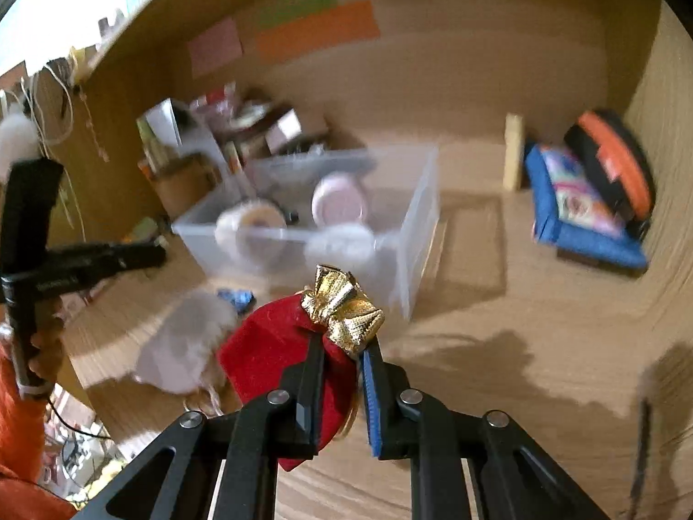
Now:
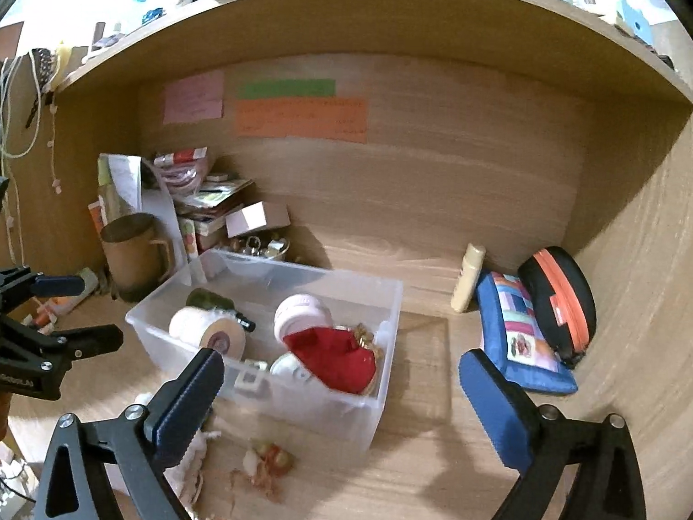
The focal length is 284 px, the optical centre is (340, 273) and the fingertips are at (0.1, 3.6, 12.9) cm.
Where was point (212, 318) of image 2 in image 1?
[250, 206]
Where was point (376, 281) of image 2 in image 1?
[409, 148]
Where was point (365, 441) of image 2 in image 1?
[403, 303]
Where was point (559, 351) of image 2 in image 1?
[618, 212]
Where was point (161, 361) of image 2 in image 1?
[208, 264]
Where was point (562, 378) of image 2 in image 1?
[628, 248]
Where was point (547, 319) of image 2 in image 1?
[600, 180]
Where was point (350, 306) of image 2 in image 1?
[397, 194]
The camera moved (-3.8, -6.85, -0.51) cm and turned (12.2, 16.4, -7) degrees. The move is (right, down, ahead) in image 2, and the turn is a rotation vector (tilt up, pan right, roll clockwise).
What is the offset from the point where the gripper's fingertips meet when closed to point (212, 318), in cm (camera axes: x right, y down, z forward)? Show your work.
Match in image 1: (250, 206)
Lens distortion: too large to triangulate
Estimated depth ≈ 24.2 cm
Right of the camera ≈ -11.9 cm
Down from the camera ≈ 4.2 cm
From the fingertips = (right, down, depth) - fingertips = (-11.9, 4.2, 24.2) - (0.1, 3.6, 12.9) = (-12.0, 0.6, 11.3) cm
Is that point where the fingertips would close? no
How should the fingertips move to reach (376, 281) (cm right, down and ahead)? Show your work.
Match in image 1: (409, 148)
Lens distortion: too large to triangulate
Estimated depth ≈ 30.8 cm
Right of the camera = (x - centre x) × depth / focal length = (376 - 340) × 30.8 / 284 = 3.9 cm
Down from the camera = (y - centre y) × depth / focal length = (281 - 273) × 30.8 / 284 = 0.9 cm
From the fingertips = (right, down, depth) - fingertips = (3.9, 0.9, 30.8) - (0.1, 3.6, 12.9) = (3.8, -2.7, 17.9) cm
Is that point where the fingertips would close? no
